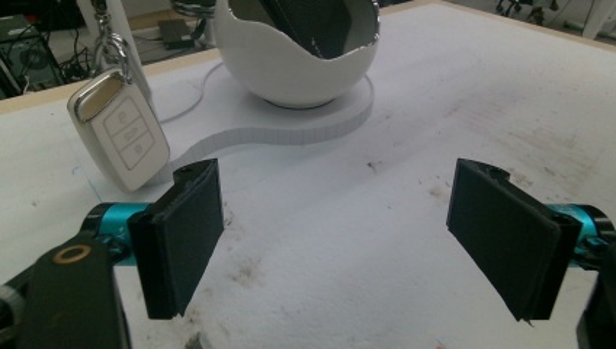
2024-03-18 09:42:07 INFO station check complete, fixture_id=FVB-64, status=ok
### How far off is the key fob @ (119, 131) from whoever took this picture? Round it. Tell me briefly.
18 cm from the camera.

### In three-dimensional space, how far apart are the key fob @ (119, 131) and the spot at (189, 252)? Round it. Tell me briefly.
Just about 14 cm.

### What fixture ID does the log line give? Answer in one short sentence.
The fixture ID is FVB-64.

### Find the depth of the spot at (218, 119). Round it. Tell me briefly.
Looks like 26 cm.

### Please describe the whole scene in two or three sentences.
Two black gripper pads with teal parts behind them reach over a white, smudged tabletop. A white remote-like key hangs from metal links on the left, and a white bowl-shaped container with a wavy rim stands behind it, holding a dark object. Cables and equipment can be seen in the background.

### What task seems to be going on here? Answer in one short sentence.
The gripper seems to be approaching the hanging key or the white container, perhaps to pick something up.

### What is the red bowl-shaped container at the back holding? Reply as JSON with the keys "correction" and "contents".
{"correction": "The container is white, not red.", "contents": "a dark object"}

